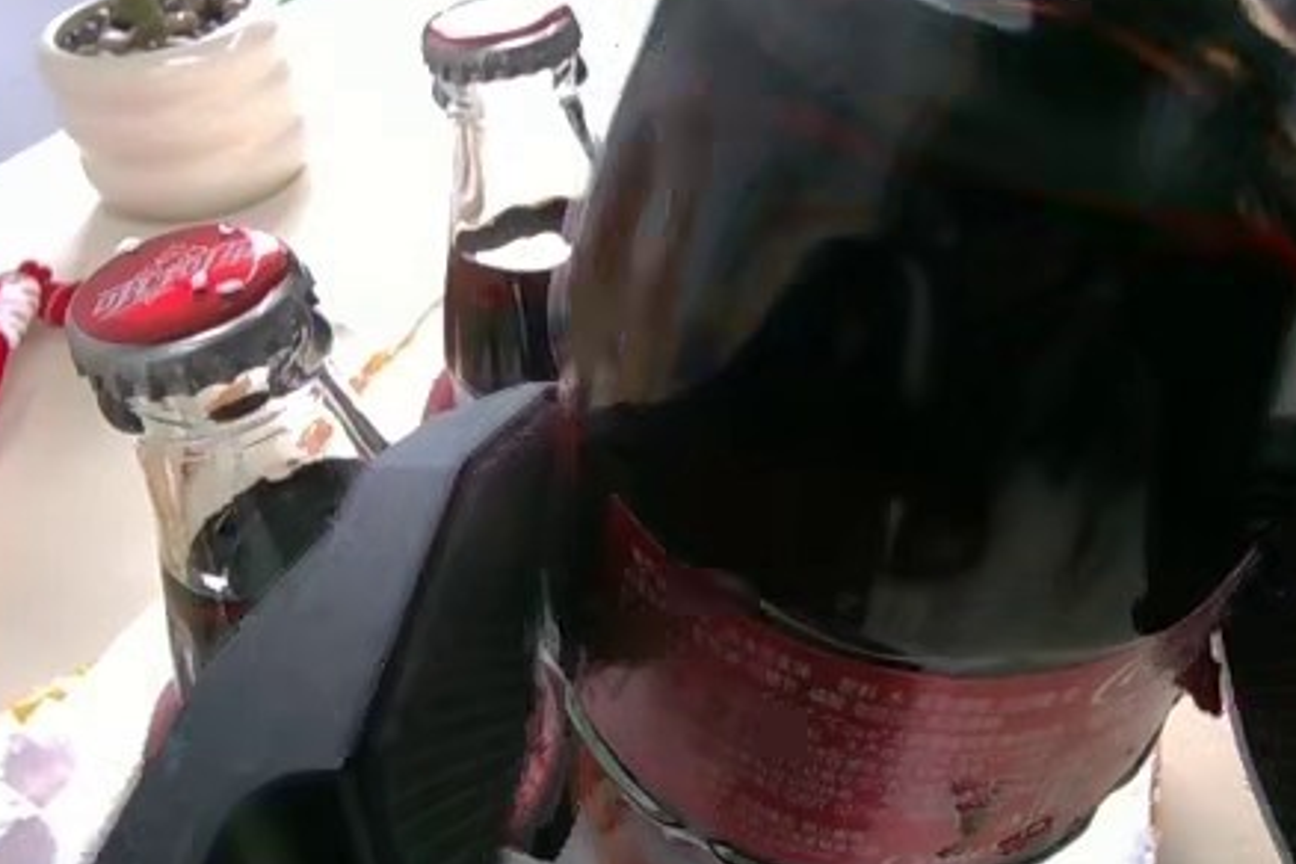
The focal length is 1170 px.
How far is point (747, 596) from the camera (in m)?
0.076
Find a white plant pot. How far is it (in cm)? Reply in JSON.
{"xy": [190, 131], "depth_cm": 50.6}
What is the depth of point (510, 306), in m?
0.234
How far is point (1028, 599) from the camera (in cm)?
7.3
